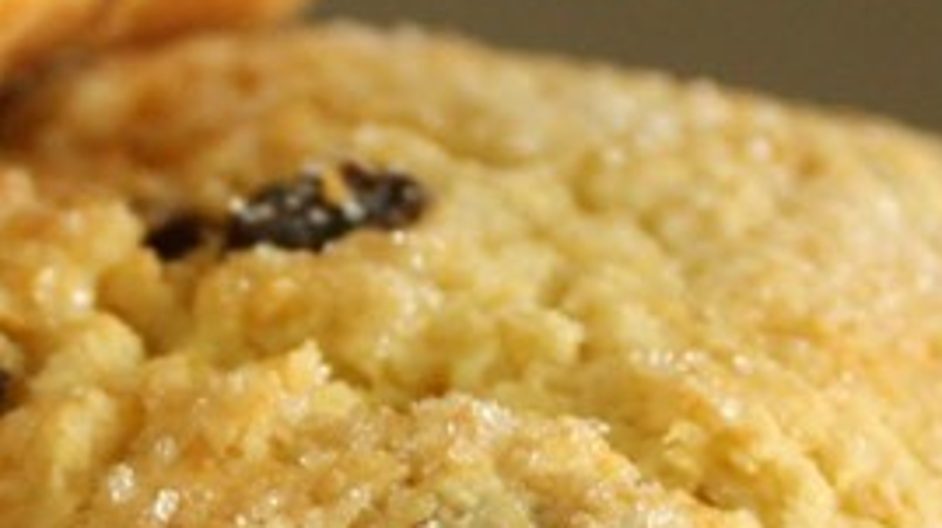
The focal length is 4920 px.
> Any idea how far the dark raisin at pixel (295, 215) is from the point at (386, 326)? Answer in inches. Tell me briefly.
roughly 0.3 in
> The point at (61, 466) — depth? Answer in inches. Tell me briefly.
6.8 in, roughly.
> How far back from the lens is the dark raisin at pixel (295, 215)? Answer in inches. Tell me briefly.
Estimated at 7.4 in.
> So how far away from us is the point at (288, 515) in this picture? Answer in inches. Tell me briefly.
About 6.7 in from the camera.
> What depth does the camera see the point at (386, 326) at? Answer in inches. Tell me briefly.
Roughly 7.1 in.
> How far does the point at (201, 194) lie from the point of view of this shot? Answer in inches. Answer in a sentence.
The point at (201, 194) sits about 7.5 in away.
